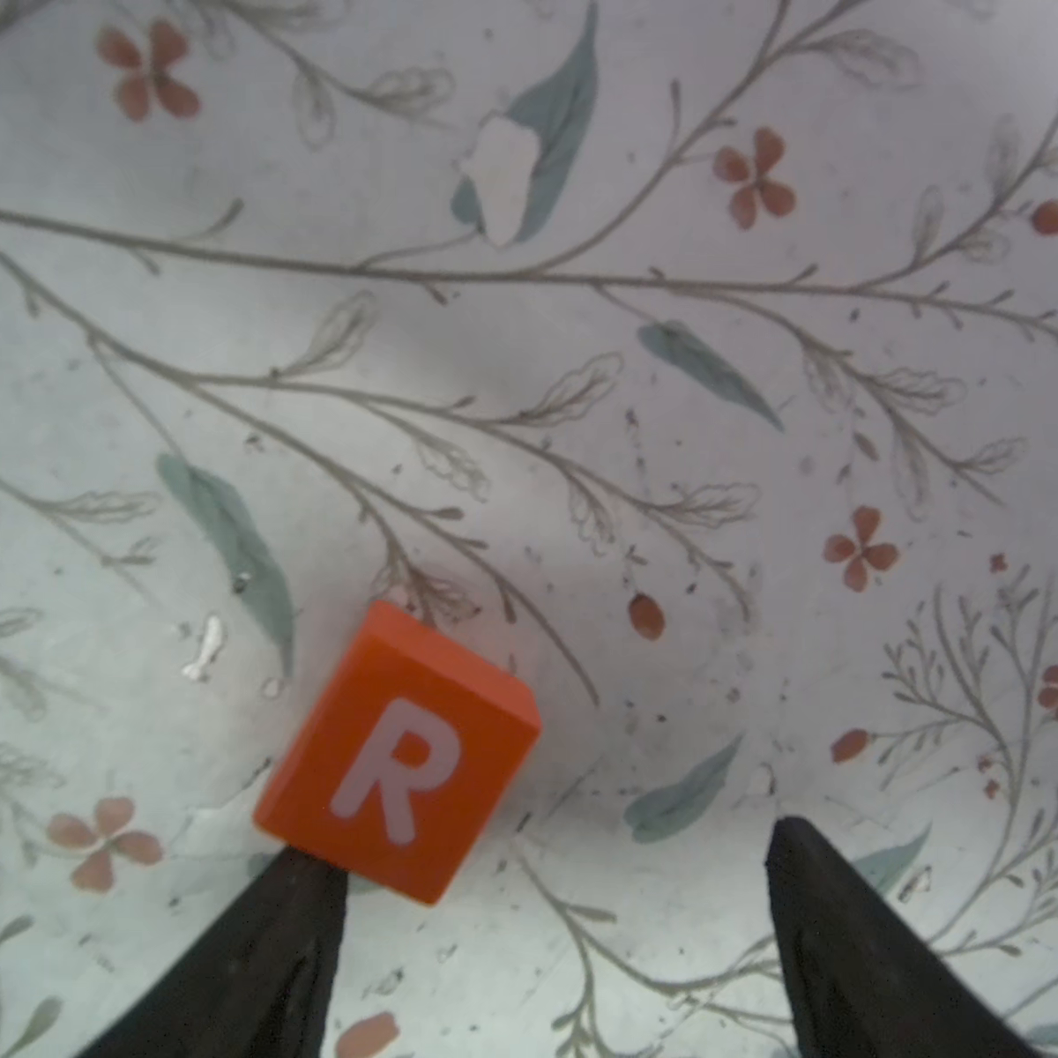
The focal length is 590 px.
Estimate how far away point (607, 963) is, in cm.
11.2
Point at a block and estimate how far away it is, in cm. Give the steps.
Pixel: (421, 729)
Endpoints: (313, 709), (491, 813)
Apparent span = sqrt((491 - 313)**2 + (813 - 709)**2) = 206 px
Physical span ~ 2.9 cm
Distance = focal length * physical span / apparent span = 590 * 2.9 / 206 = 8.3 cm
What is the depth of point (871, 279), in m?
0.103
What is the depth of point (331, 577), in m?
0.093
